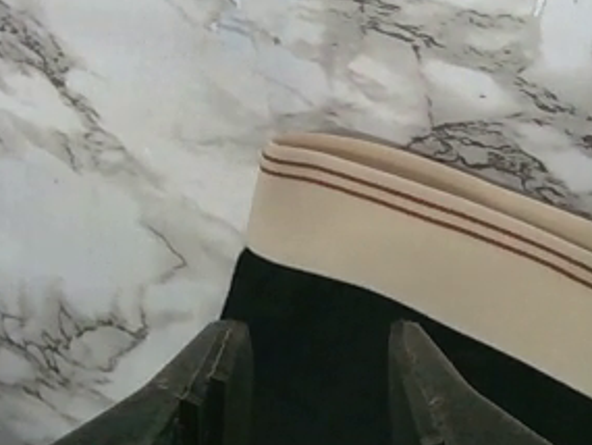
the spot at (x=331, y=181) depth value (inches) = 7.7
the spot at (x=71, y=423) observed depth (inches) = 10.6
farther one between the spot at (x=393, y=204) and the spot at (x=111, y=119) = spot at (x=111, y=119)
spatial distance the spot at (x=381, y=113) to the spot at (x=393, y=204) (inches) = 1.0
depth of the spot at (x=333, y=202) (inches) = 7.8
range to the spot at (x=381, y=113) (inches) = 8.0
